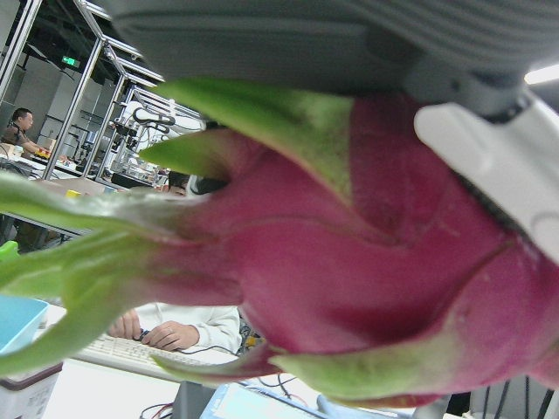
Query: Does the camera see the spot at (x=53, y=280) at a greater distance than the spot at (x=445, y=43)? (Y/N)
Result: Y
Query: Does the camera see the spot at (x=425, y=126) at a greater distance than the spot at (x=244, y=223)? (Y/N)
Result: N
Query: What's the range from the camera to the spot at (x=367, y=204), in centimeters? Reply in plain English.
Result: 9.7cm.
